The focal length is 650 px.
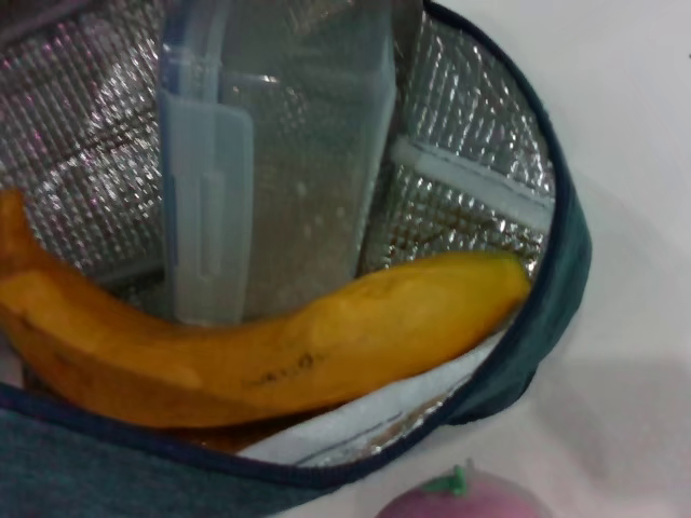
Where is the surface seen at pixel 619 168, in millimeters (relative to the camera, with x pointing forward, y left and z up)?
(307, -124, 43)

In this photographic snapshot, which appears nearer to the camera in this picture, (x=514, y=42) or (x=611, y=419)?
(x=611, y=419)

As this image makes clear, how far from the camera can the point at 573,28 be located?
35.2 centimetres

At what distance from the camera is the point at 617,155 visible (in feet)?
1.019

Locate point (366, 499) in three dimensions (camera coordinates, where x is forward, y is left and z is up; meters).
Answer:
(0.264, -0.006, -0.096)

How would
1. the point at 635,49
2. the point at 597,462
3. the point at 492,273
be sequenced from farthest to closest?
the point at 635,49
the point at 597,462
the point at 492,273

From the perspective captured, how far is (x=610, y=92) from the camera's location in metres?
0.329

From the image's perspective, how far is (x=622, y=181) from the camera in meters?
0.304

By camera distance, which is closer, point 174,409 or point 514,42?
point 174,409

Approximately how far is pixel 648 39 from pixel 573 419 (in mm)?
202

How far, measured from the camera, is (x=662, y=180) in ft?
0.985

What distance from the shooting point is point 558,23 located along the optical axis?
35.6 cm

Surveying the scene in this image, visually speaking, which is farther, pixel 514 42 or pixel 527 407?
pixel 514 42

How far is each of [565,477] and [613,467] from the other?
0.019m

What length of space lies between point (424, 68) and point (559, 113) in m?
0.124

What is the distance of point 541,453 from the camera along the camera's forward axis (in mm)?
267

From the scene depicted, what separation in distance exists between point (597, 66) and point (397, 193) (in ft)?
0.527

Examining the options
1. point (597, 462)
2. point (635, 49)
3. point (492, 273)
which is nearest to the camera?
point (492, 273)

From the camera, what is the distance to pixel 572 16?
1.170ft

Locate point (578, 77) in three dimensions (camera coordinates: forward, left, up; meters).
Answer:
(0.337, -0.115, 0.094)

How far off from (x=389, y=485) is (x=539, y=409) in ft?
0.229

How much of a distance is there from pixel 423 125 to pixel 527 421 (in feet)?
0.425

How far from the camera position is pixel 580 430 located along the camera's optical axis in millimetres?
269
